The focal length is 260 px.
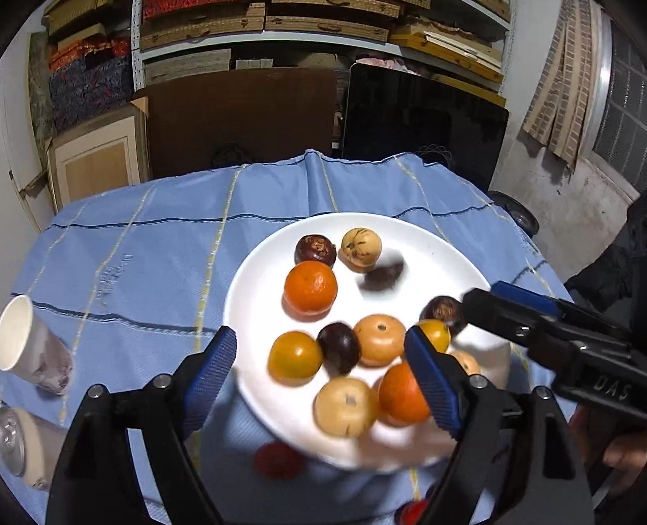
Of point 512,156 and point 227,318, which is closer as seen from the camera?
point 227,318

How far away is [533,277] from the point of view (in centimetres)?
28.9

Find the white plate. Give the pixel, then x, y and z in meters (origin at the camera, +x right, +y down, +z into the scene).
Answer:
(440, 256), at (0.134, -0.007, 0.272)

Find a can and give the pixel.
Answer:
(13, 443)

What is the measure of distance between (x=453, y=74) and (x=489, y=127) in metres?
0.35

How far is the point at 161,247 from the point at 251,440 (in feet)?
0.79

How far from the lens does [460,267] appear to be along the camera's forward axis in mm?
256

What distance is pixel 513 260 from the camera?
293mm

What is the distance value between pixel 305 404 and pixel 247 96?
1.09 metres

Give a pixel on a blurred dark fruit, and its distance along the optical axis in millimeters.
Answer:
[382,275], 266 millimeters

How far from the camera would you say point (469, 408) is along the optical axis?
0.06 metres

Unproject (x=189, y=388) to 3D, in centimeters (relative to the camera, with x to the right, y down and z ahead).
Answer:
(-4.5, 4.2, 6.9)

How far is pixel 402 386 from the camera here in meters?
0.14

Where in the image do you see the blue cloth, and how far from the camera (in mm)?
[137, 260], 249 mm

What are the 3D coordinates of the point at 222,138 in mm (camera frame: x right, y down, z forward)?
(-434, -536, 943)

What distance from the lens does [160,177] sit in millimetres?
939

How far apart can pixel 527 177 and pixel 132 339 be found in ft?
5.77

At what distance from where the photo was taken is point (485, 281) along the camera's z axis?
234mm

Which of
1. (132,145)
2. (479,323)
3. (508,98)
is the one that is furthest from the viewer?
(508,98)

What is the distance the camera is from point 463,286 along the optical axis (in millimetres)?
249

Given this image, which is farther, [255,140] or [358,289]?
[255,140]
